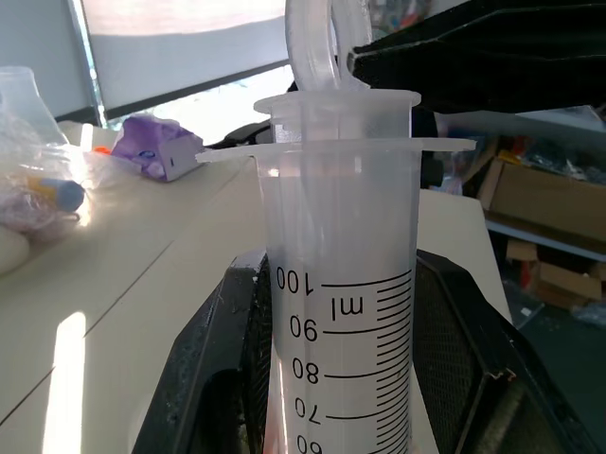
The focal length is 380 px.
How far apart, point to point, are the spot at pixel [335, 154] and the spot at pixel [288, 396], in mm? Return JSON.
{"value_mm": 59}
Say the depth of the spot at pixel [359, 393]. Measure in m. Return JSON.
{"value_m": 0.083}
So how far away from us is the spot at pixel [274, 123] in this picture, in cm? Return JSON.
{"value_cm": 8.2}
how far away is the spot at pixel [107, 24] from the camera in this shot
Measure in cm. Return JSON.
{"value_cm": 91.5}
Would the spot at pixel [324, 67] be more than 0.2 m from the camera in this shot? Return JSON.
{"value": false}
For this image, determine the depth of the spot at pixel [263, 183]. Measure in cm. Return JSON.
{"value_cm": 8.4}
